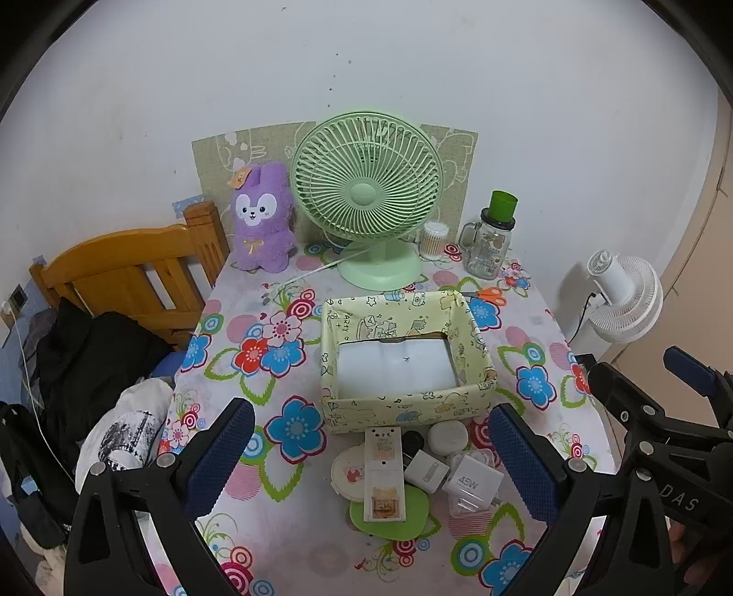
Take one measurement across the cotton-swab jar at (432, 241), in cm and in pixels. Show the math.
Actual size ~ 9.0 cm
Edge pixels: (428, 261), (437, 221)
Apparent size = sqrt((437 - 428)**2 + (261 - 221)**2) = 41 px
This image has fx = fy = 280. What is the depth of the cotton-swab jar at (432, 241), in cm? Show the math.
Depth = focal length * actual size / apparent size = 280 * 9.0 / 41 = 61.5 cm
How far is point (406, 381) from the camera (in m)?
0.395
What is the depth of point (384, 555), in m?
0.240
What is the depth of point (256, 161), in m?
0.477
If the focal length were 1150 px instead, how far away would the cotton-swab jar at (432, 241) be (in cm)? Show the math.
Depth = focal length * actual size / apparent size = 1150 * 9.0 / 41 = 252.4 cm
